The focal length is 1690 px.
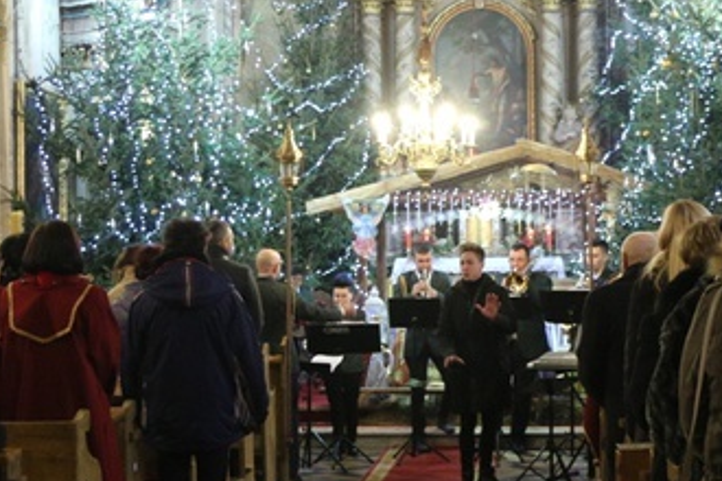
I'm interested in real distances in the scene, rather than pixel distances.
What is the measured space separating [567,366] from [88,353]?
17.5 feet

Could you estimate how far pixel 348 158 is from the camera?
26949 millimetres

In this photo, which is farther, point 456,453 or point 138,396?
point 456,453

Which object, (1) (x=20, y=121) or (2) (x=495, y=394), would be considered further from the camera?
(1) (x=20, y=121)

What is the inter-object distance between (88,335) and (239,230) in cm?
1249

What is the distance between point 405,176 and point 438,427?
5.70 meters

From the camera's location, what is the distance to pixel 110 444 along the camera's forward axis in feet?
22.4

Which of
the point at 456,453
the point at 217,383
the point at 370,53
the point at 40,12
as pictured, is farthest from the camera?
the point at 370,53

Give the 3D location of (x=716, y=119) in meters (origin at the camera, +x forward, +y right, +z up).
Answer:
(16.73, 3.52, 1.20)

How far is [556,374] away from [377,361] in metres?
4.30

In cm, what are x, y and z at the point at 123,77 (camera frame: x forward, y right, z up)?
(1709, -237, 163)

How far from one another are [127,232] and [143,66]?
1709mm

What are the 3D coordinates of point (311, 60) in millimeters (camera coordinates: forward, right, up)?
(27415, -789, 2901)

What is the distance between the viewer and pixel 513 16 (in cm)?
2954

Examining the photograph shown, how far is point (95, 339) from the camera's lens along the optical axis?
6668 millimetres

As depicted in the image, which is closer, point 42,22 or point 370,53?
point 42,22

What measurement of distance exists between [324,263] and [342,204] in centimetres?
451

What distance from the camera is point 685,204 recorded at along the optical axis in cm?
587

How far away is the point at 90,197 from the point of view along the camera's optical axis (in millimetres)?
17213

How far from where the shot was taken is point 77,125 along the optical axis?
16.7 m

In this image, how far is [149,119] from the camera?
17.2 meters

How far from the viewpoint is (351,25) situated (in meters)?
29.2

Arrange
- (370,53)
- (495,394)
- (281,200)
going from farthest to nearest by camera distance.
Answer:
(370,53), (281,200), (495,394)
